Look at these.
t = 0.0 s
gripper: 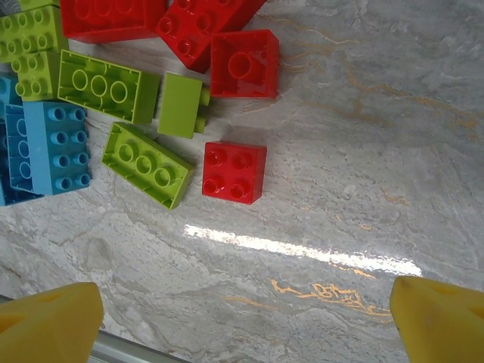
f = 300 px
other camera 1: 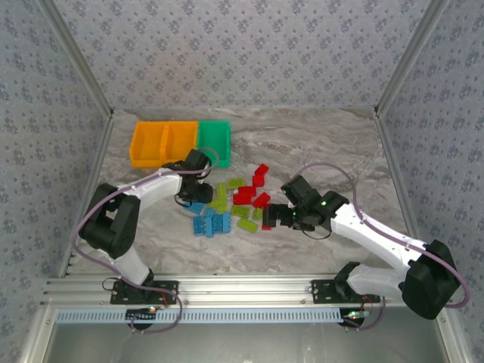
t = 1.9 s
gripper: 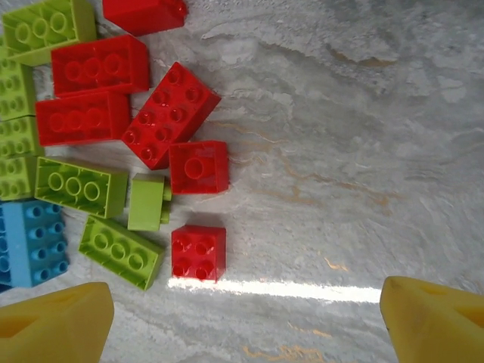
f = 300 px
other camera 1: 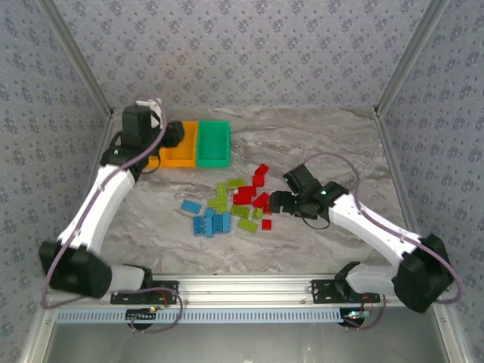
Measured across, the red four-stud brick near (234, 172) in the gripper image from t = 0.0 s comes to 1.4 inches.
